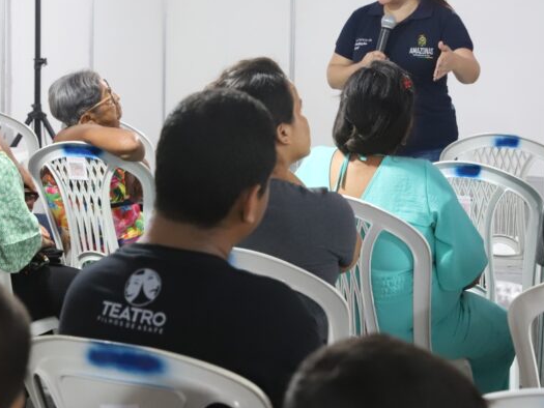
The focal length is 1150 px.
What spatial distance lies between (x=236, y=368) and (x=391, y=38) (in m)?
3.44

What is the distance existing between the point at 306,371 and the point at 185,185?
2.00 ft

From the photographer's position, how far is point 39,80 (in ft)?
24.4

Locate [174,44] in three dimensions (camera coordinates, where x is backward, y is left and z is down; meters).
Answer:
(-8.67, 0.74, -1.22)

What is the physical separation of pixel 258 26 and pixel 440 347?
19.0 feet

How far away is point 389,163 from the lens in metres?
3.00

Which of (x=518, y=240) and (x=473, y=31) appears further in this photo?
(x=473, y=31)

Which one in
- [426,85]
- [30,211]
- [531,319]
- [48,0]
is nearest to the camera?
[531,319]

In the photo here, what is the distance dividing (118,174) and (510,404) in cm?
270

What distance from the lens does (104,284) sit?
1.81 m

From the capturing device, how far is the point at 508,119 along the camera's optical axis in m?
8.17

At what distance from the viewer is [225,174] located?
1.85 m

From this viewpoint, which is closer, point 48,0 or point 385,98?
point 385,98

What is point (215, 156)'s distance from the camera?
72.8 inches

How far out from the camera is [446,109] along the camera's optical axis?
5.01 meters

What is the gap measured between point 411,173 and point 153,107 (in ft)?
19.3

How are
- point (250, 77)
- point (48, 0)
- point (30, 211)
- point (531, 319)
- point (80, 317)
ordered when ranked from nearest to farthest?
1. point (80, 317)
2. point (531, 319)
3. point (250, 77)
4. point (30, 211)
5. point (48, 0)

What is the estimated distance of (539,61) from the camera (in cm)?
800

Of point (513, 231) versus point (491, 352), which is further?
point (513, 231)

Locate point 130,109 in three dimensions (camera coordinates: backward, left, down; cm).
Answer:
(-851, 106, -71)

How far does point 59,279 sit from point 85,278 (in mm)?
1680

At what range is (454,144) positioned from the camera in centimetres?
469

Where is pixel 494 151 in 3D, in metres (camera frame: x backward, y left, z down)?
(-5.06, -0.98, -0.23)
